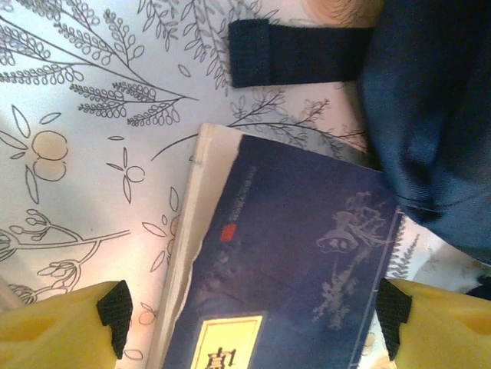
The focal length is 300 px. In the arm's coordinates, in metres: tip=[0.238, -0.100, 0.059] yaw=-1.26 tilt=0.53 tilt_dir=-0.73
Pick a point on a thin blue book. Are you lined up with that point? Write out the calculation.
Thin blue book: pixel (292, 260)
Where the gripper would land: (221, 260)
Gap right in the image ≈ 0.036 m
Gap up in the image ≈ -0.009 m
Image right, in the arm's axes = (cos(yaw), sin(yaw)) = (cos(-1.26), sin(-1.26)) = (0.306, -0.952)
Image up, in the arm's axes = (-sin(yaw), cos(yaw)) = (0.952, 0.306)
Move = gap right · image right + gap up · image up = 0.036 · (0.306, -0.952) + (-0.009) · (0.952, 0.306) = (0.002, -0.037) m
Target = tip + move = (0.238, -0.100) + (0.002, -0.037) = (0.240, -0.137) m
Length of the move = √(0.002² + (-0.037)²) = 0.037 m
Lined up (within 0.02 m)? 0.037 ≥ 0.02, so no
